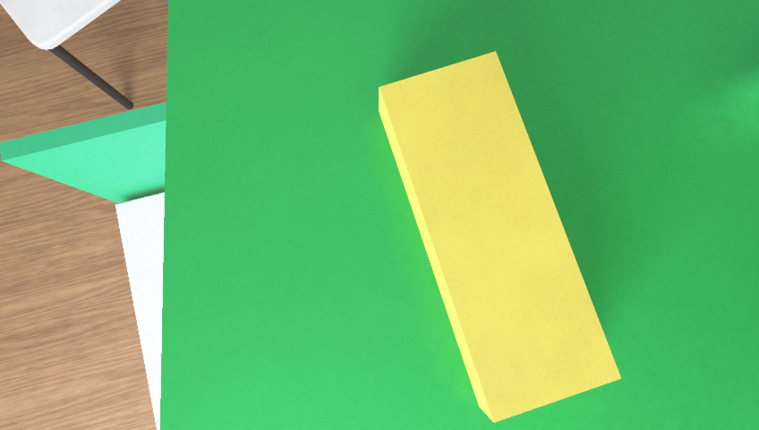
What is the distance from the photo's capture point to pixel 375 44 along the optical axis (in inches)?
10.03

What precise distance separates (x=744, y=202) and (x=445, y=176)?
14.8 cm

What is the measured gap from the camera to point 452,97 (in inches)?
8.66

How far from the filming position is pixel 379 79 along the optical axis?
0.252 metres

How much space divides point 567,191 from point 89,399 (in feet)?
5.839

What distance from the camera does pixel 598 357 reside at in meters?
0.203

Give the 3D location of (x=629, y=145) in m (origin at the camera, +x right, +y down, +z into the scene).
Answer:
(0.120, -0.033, 0.247)

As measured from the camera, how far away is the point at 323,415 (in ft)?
0.745

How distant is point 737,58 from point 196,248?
0.278 metres

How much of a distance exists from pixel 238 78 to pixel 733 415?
10.85 inches

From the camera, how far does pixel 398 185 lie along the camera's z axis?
0.244m

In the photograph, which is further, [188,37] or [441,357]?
[188,37]

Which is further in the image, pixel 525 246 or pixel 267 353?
pixel 267 353

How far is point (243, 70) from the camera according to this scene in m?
0.252

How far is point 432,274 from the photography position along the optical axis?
0.237m

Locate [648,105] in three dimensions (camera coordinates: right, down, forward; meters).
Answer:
(0.131, -0.053, 0.250)
